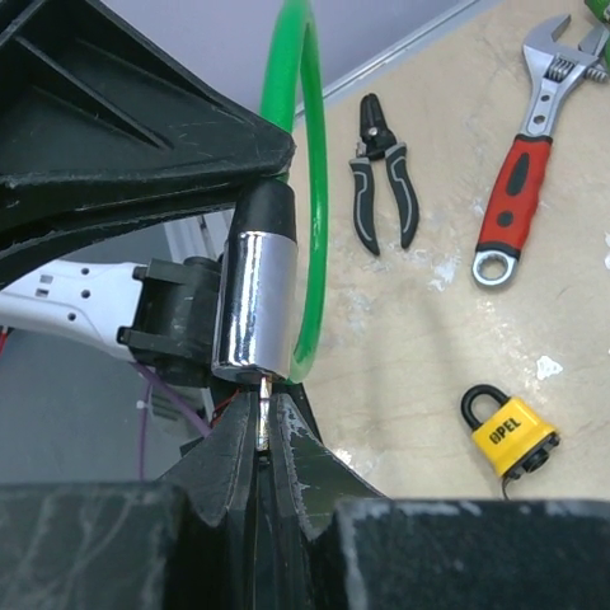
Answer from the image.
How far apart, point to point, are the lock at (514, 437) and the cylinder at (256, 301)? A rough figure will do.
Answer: 11 inches
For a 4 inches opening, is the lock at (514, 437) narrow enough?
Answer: yes
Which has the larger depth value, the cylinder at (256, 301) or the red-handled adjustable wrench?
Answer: the red-handled adjustable wrench
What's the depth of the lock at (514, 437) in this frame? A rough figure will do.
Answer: 14 inches
